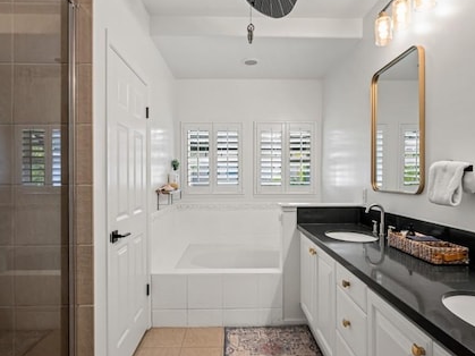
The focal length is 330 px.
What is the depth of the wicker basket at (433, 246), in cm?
153.4
